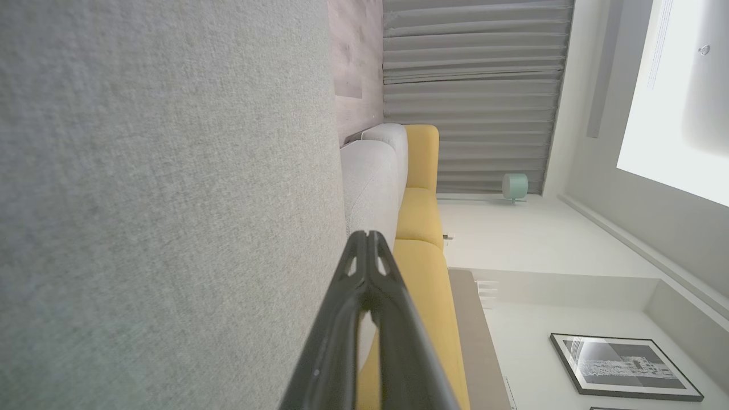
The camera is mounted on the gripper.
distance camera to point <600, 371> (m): 1.44
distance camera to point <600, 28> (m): 2.75
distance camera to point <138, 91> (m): 0.10
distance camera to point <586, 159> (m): 3.06
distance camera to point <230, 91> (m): 0.15
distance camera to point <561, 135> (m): 3.19
